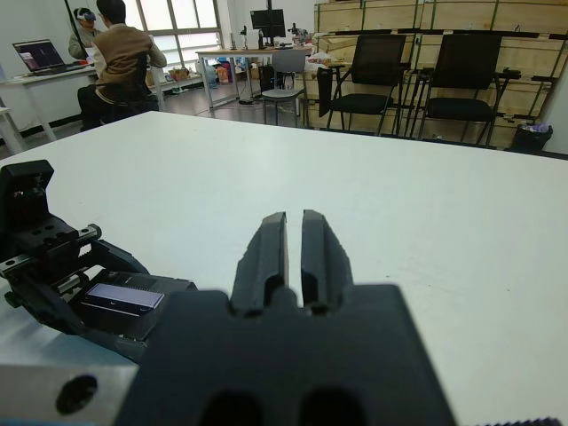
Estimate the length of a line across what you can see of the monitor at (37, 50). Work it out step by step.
Actual span ≈ 25.0 cm
Endpoints: (36, 41), (41, 69)
Apparent span = sqrt((41 - 36)^2 + (69 - 41)^2) = 28 px
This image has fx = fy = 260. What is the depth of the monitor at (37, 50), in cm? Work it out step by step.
Depth = focal length * actual span / apparent span = 260 * 25.0 / 28 = 232.1 cm
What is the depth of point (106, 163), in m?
0.54
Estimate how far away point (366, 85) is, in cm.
234.1
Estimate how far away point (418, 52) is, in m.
2.15
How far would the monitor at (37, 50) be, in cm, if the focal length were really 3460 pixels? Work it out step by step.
Depth = focal length * actual span / apparent span = 3460 * 25.0 / 28 = 3089.3 cm
